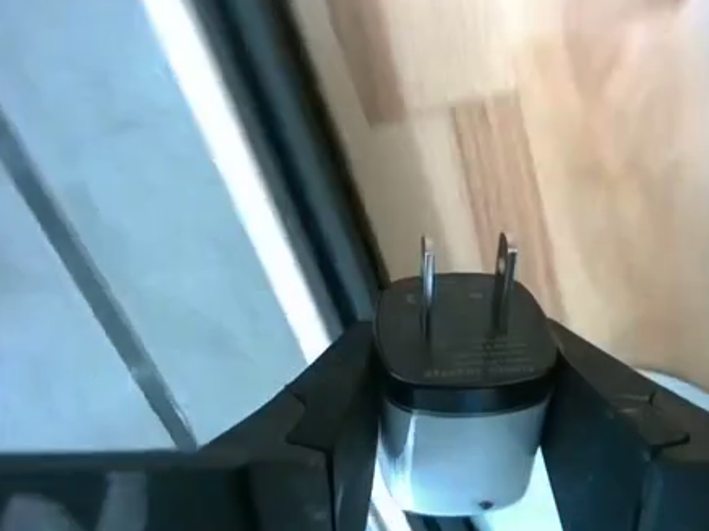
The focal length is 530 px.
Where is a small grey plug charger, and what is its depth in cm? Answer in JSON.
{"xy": [463, 338], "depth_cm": 8.0}
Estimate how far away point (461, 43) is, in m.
0.134
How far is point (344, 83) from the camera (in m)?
0.144
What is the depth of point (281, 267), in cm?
15.8
